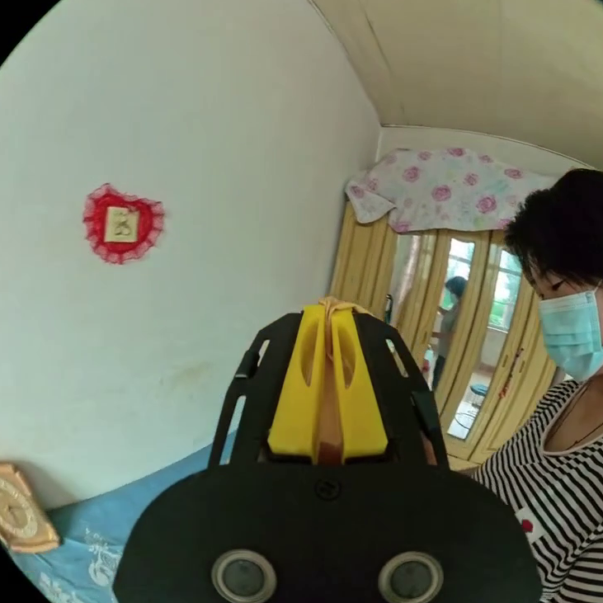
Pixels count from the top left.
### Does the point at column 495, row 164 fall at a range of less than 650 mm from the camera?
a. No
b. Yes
a. No

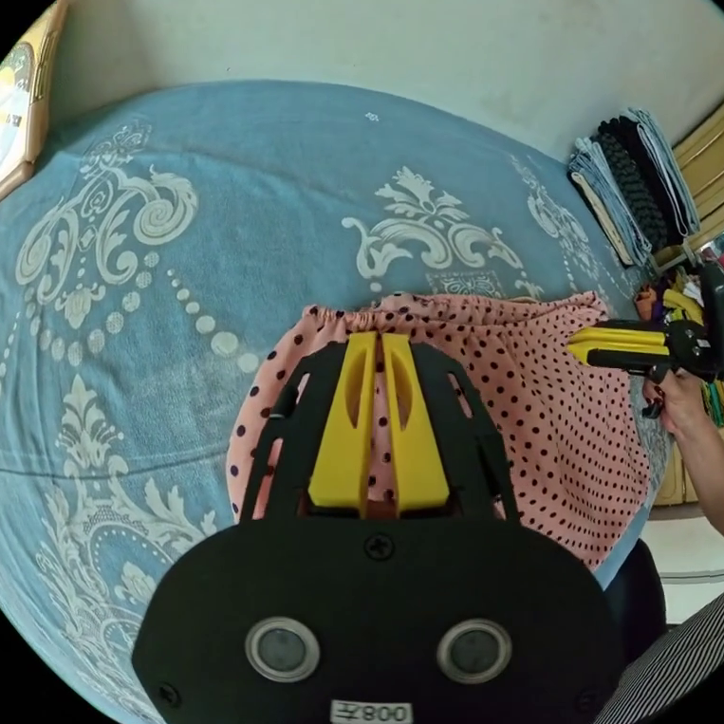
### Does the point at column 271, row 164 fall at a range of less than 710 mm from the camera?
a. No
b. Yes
b. Yes

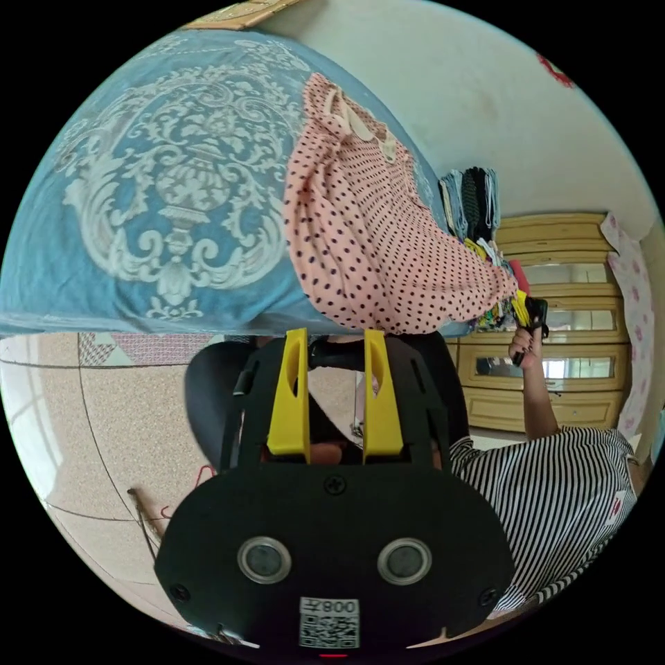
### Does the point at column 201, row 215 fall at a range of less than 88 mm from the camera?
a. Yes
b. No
b. No

